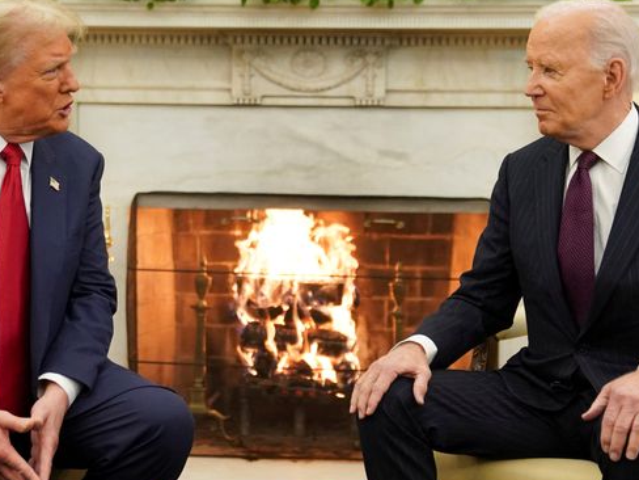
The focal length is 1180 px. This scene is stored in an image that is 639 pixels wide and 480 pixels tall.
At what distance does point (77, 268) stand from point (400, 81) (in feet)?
7.20

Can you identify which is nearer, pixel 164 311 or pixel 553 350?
pixel 553 350

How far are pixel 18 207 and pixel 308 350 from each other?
229 cm

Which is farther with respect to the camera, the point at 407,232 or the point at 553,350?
the point at 407,232

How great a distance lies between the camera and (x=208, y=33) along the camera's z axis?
4464 mm

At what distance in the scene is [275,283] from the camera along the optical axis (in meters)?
4.53

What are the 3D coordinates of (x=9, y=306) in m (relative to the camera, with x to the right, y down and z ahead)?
(-0.62, 0.13, 2.36)

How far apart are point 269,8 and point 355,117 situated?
0.54 metres

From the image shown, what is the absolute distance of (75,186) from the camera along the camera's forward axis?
8.34 ft

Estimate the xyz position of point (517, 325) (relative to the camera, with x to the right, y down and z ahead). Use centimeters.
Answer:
(47, 20, 282)

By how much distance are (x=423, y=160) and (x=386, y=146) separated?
151mm

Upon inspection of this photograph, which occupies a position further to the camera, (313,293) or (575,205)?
(313,293)

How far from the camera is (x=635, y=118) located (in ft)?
8.23

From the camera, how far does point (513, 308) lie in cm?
268

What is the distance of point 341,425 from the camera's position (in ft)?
15.1

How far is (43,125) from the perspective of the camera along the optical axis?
2.44 metres

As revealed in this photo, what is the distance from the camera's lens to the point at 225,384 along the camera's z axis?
4622 mm

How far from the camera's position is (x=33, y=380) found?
2.38m

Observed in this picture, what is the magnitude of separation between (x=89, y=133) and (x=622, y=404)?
9.71 ft

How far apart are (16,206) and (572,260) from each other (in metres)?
1.15

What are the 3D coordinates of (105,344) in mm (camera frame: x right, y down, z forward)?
(-461, 224, 2532)
